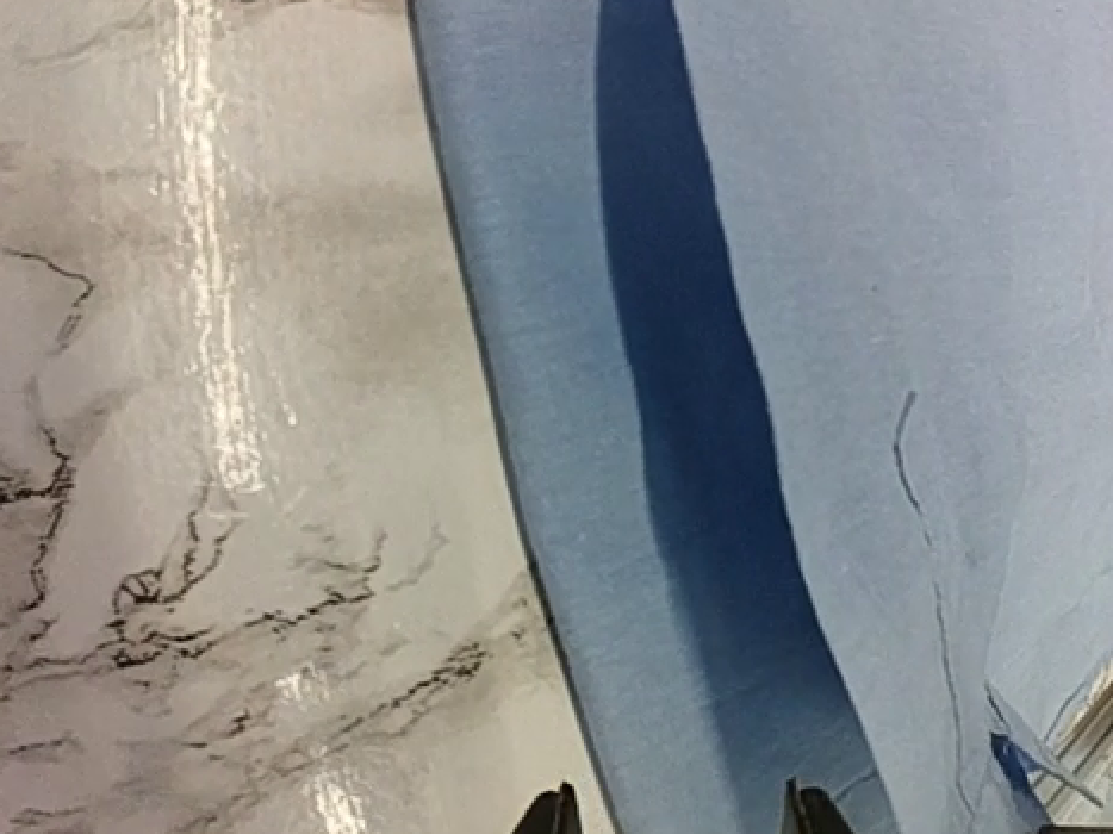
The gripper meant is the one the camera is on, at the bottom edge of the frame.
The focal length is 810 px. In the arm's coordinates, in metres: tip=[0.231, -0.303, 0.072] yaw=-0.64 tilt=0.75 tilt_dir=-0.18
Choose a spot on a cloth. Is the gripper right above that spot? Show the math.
Cloth: pixel (821, 315)
Spot straight below the gripper: (462, 663)
Offset right in the image ≈ 0.092 m
Offset up in the image ≈ 0.062 m
Image right, in the arm's axes = (cos(yaw), sin(yaw)) = (cos(-0.64), sin(-0.64)) = (0.802, -0.597)
Image up, in the arm's axes = (-sin(yaw), cos(yaw)) = (0.597, 0.802)
Move = offset right * image right + offset up * image up = 0.092 * (0.802, -0.597) + 0.062 * (0.597, 0.802) = (0.111, -0.005) m
New position = tip + move = (0.231, -0.303) + (0.111, -0.005) = (0.342, -0.308) m
Length of the move = sqrt(0.111^2 + (-0.005)^2) = 0.111 m
Lined up (within 0.02 m)? 0.111 >= 0.02, so no
